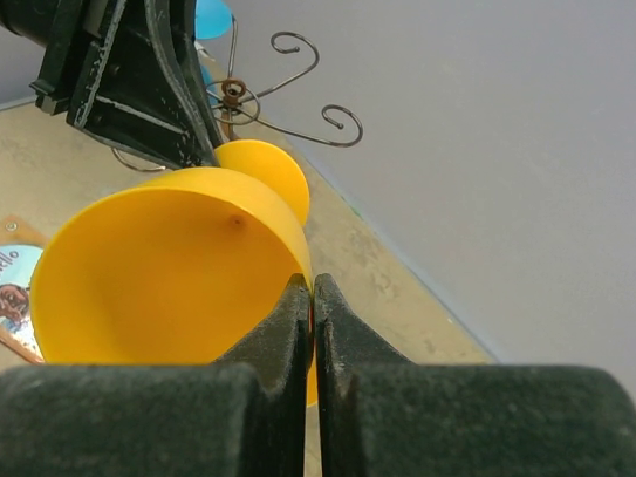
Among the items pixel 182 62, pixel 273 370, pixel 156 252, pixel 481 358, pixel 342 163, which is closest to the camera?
pixel 273 370

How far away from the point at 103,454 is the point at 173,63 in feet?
0.786

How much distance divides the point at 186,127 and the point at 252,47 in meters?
0.669

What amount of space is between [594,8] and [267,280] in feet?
1.657

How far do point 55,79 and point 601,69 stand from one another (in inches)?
20.96

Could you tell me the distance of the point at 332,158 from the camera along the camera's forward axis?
84.1 cm

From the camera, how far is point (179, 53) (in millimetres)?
258

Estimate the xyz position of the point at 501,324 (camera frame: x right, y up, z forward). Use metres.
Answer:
(0.299, -0.139, 0.749)

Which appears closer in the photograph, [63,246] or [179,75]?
[63,246]

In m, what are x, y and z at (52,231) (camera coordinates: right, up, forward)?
(-0.372, 0.010, 0.634)

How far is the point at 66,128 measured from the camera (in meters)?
0.732

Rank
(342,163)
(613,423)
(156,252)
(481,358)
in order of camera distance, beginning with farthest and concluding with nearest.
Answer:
(342,163)
(481,358)
(156,252)
(613,423)

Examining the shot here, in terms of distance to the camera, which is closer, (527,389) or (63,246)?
(527,389)

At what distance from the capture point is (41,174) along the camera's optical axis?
0.674 m

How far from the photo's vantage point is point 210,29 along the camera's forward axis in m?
0.436

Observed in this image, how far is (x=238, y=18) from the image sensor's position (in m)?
0.842

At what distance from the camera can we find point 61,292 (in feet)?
0.456

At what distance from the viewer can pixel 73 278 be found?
0.143 m

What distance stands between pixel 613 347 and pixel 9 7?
0.748 metres

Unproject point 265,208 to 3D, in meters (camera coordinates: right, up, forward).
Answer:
(-0.017, 0.010, 0.148)

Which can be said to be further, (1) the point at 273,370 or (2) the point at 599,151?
(2) the point at 599,151

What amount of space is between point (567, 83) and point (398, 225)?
1.149ft

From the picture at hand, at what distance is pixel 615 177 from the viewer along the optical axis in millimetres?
540
